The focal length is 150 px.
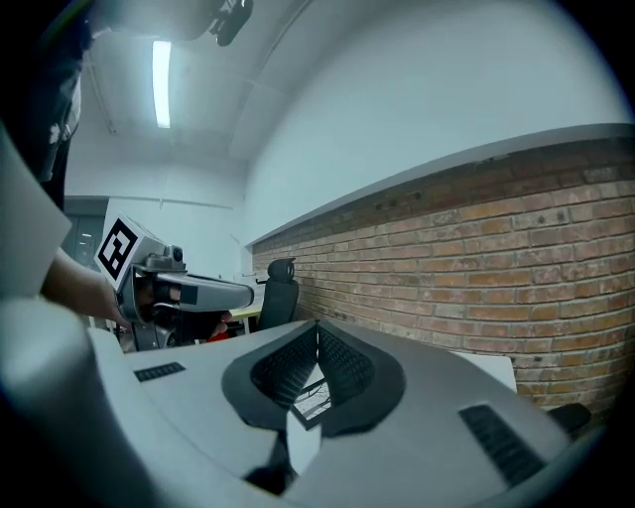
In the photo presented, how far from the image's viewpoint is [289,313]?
80.3cm

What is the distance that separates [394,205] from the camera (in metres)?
0.630

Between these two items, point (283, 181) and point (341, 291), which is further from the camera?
point (283, 181)

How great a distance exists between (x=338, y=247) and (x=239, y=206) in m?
2.403

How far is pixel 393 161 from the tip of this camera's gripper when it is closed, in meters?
0.619

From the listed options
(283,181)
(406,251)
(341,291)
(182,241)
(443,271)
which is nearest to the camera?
(443,271)

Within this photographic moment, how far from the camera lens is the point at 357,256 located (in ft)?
2.591

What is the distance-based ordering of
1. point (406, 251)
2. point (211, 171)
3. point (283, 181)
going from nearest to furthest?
point (406, 251) → point (283, 181) → point (211, 171)

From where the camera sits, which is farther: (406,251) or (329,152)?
(329,152)

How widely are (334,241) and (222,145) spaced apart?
278.3cm

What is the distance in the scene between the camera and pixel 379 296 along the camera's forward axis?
2.202 feet

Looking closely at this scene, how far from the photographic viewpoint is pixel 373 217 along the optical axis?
71.8cm

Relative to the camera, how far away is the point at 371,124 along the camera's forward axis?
21.89 inches

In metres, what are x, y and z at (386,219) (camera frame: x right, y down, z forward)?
(0.319, -0.136, 0.662)

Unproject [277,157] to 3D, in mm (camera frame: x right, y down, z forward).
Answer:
(-431, -965, 1414)

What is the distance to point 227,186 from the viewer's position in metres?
2.407

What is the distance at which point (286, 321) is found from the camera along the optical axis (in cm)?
79.9

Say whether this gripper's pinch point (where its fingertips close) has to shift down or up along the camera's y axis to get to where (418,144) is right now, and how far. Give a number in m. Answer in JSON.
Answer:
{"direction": "up", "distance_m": 0.422}

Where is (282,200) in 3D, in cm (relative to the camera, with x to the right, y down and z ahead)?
(-30.8, -41.1, 123.8)

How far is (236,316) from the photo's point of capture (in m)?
1.020

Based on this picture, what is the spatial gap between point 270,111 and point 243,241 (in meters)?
2.041

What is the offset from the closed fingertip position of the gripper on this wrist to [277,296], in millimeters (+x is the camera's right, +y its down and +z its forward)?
(-273, 271, 877)

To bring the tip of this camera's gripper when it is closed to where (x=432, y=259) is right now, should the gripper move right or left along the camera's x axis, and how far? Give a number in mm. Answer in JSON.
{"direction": "right", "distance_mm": 446}

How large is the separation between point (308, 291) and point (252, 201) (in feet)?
5.420

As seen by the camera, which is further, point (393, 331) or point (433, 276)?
point (393, 331)

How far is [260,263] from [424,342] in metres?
2.101

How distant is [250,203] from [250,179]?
0.561 m
